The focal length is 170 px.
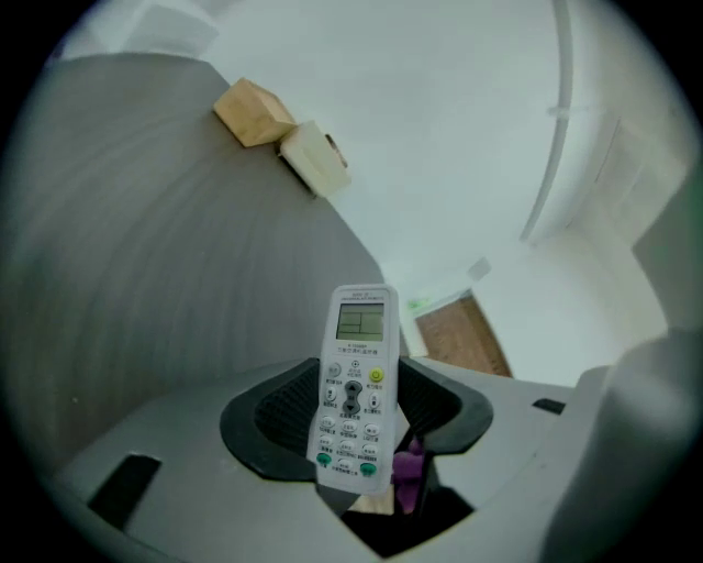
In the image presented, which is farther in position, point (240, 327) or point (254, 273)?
point (254, 273)

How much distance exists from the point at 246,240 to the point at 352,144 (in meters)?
0.518

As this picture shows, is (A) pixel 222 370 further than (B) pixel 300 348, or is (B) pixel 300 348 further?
(B) pixel 300 348

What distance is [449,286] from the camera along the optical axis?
5.075ft

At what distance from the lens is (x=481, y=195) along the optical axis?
0.733 meters

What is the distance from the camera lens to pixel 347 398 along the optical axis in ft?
0.273

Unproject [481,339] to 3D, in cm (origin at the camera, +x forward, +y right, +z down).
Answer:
(133.0, 124.8, 59.7)

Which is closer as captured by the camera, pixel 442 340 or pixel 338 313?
pixel 338 313

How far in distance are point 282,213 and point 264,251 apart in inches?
4.64

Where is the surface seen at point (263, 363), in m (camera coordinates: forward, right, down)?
(0.136, -0.086, 0.081)

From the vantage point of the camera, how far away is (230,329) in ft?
0.404

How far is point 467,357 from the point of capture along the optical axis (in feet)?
4.269

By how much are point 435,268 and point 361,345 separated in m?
1.377

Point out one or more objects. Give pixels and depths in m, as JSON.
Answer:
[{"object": "white remote control", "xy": [354, 387], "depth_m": 0.085}]

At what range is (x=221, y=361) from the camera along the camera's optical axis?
0.103m

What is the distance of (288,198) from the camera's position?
0.330m

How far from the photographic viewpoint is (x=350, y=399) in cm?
8.3

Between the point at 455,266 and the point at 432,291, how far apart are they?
375 millimetres
